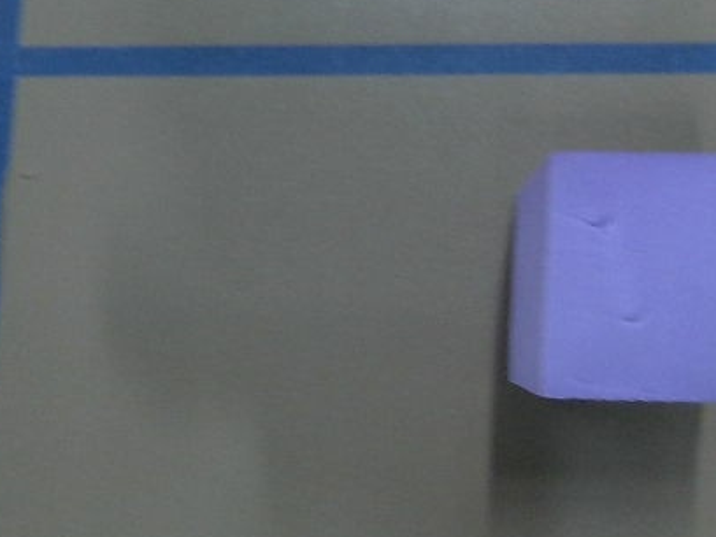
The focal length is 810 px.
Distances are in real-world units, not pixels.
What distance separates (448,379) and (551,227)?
75 mm

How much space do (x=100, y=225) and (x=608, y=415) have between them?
0.170 m

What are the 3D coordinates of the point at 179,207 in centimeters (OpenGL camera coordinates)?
(-5.7, 1.9, -26.0)

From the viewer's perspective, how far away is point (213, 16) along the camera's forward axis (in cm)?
26.4

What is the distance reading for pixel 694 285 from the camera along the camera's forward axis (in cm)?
19.1

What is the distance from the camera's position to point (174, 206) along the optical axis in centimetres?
26.0

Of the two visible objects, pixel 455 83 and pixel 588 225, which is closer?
pixel 588 225

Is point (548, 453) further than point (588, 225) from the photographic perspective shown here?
Yes

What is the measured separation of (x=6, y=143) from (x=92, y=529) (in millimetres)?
127

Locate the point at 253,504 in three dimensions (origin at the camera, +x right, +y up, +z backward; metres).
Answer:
(-0.033, -0.074, -0.252)

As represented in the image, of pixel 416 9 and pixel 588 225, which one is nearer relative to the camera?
pixel 588 225

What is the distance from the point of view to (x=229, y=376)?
255 millimetres

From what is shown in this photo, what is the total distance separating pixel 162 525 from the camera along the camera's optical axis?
0.253 meters

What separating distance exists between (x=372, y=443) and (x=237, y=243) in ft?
0.249

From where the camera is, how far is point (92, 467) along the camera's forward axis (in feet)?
0.837

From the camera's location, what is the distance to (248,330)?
0.256 m

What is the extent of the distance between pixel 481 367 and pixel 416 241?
0.044 meters

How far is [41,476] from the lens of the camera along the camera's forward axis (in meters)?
0.256

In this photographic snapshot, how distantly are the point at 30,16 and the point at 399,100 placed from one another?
0.124 meters

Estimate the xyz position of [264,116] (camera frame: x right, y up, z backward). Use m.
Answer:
(-0.030, 0.049, -0.260)

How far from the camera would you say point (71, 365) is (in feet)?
0.846
